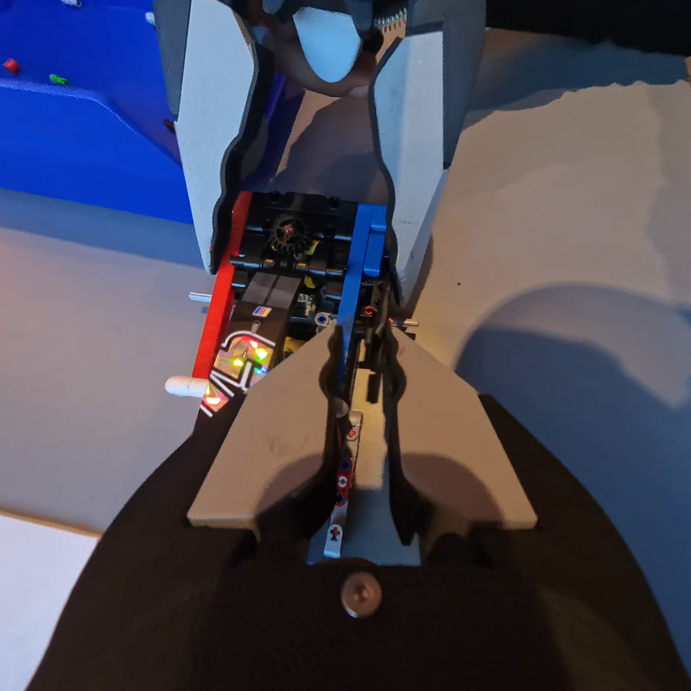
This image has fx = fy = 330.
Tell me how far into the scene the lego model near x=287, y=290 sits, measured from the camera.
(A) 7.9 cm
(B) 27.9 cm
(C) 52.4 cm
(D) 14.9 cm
D
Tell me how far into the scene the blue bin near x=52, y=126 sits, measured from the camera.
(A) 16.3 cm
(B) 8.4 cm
A
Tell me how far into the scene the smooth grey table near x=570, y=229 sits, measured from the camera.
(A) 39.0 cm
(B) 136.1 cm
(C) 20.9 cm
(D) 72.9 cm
C
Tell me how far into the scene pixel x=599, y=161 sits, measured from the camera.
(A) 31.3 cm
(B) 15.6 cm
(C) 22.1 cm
C
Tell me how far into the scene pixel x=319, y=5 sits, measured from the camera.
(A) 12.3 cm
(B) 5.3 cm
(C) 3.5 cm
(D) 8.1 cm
A
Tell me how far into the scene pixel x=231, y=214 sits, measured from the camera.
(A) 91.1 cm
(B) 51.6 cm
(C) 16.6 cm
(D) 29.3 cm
C
